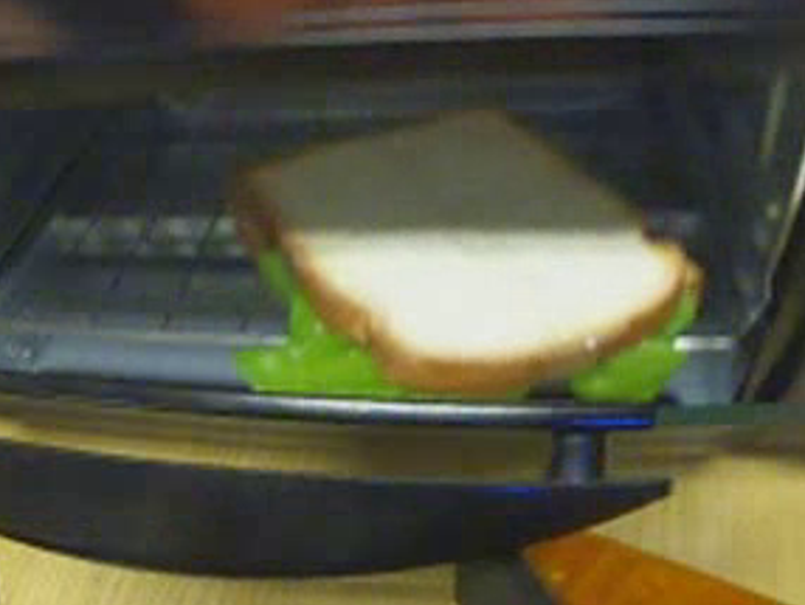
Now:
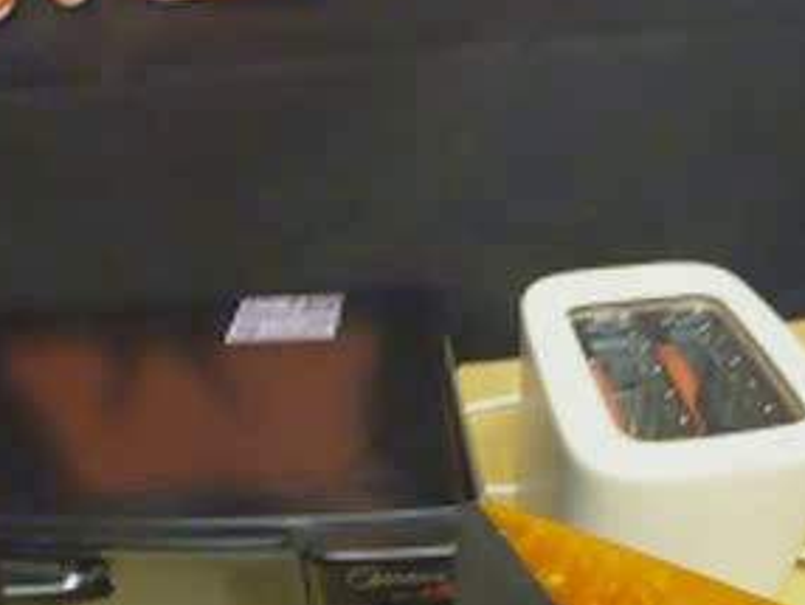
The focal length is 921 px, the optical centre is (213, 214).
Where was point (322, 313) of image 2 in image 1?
out of view
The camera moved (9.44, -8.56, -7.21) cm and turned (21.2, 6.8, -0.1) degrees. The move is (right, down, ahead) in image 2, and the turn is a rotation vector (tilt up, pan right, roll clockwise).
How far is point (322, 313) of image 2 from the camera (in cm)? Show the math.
Match in image 1: out of view, so can't triangulate
Estimated depth: about 41.7 cm
